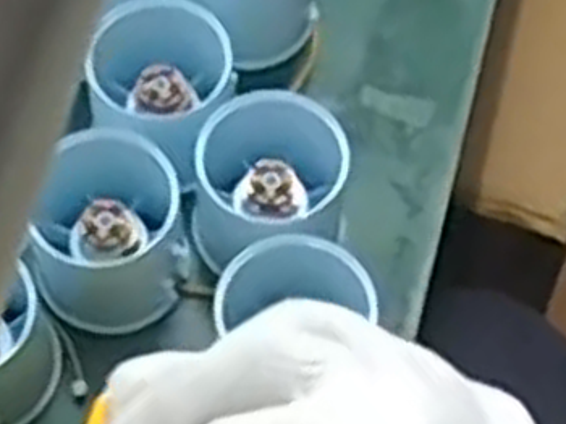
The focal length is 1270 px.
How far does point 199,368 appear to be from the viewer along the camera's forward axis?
0.345 meters

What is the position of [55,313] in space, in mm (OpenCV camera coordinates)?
(-80, 36, 444)

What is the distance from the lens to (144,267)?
1.422 feet

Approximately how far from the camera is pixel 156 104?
45.7cm

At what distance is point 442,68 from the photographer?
0.509 m

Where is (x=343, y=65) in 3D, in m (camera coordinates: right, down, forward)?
(0.024, -0.058, 0.507)

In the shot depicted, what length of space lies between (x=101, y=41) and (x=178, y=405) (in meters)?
0.174

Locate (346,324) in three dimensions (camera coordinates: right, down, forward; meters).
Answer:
(0.017, 0.030, 0.340)

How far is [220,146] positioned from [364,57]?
0.082 m

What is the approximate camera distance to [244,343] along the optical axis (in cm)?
34.3

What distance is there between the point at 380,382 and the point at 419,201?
16.7cm

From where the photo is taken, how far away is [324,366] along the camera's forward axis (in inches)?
12.95

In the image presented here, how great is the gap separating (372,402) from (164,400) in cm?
6.1

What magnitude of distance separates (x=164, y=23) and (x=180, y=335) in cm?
11.4

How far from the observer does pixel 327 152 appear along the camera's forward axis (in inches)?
17.45

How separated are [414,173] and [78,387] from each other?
0.151 metres

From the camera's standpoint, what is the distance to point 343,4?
52.0cm

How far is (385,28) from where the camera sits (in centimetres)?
51.7
